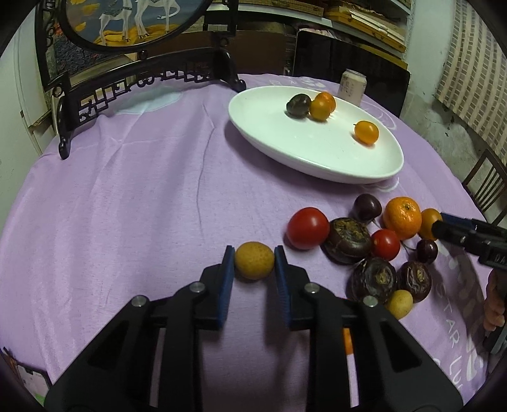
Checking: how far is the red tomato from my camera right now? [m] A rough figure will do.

0.13

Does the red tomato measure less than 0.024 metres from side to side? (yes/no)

No

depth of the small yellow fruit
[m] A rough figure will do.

0.11

